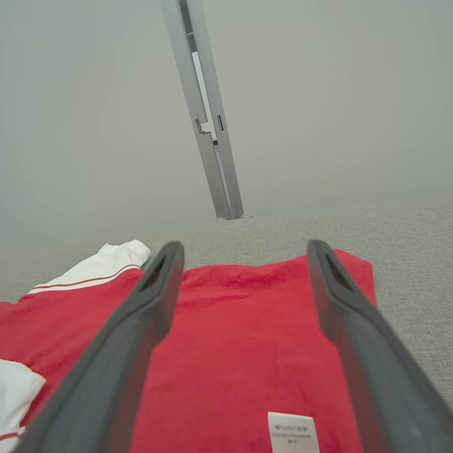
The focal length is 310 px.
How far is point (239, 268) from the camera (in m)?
0.335
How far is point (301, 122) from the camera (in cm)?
71.0
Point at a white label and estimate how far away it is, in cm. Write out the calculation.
Location: (294, 438)
Endpoints: (269, 432), (316, 432)
Size in pixels = 316 − 269 = 47 px
True size ≈ 2.6 cm
Distance from the camera = focal length × true size / size in pixels = 310 × 2.6 / 47 = 17.1 cm
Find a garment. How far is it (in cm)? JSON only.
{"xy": [243, 359], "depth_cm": 25.3}
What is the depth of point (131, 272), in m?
0.366
